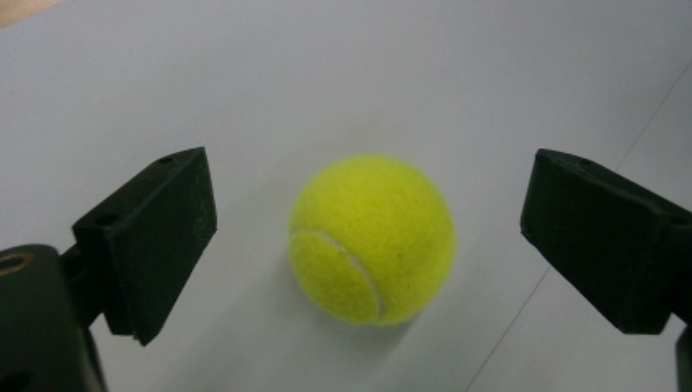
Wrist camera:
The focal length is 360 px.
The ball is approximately 0.06 m in width.
